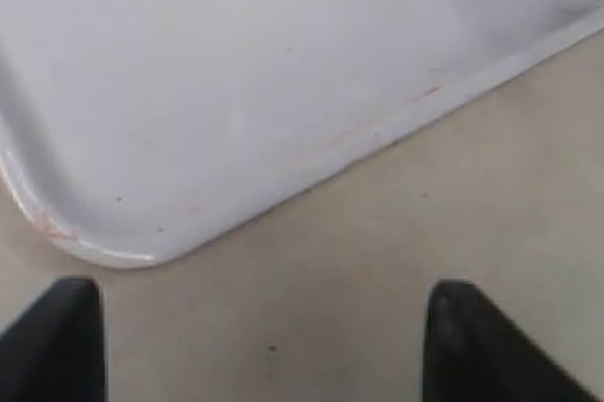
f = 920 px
the tray near 184,19 distance along gripper axis:
5.9 inches
left or right the tray near 184,19:
Left
